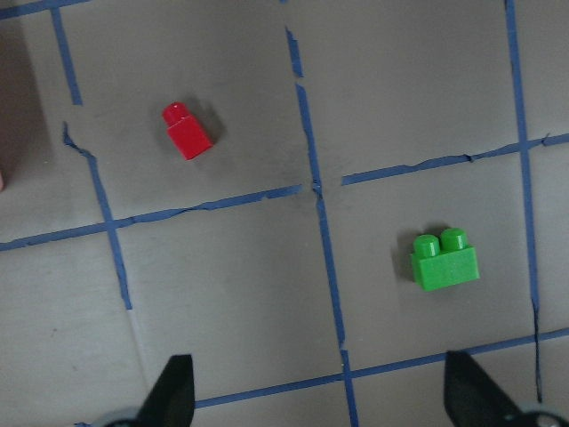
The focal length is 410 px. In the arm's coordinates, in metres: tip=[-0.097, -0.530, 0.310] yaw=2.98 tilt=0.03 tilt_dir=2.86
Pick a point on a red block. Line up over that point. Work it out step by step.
Red block: at (187, 132)
Going straight down, the gripper lands at: (288, 232)
Error right in the image: about -0.102 m
Error up in the image: about 0.111 m
Image right, in the arm's axes = (cos(yaw), sin(yaw)) = (cos(2.98), sin(2.98)) = (-0.987, 0.161)
Image up, in the arm's axes = (-sin(yaw), cos(yaw)) = (-0.161, -0.987)
Move = error right * image right + error up * image up = -0.102 * (-0.987, 0.161) + 0.111 * (-0.161, -0.987) = (0.083, -0.126) m
Target = tip + move = (-0.097, -0.530) + (0.083, -0.126) = (-0.014, -0.656) m
Length of the move = sqrt(0.083^2 + (-0.126)^2) = 0.151 m
Lined up before moving (within 0.02 m)? 0.151 >= 0.02, so no
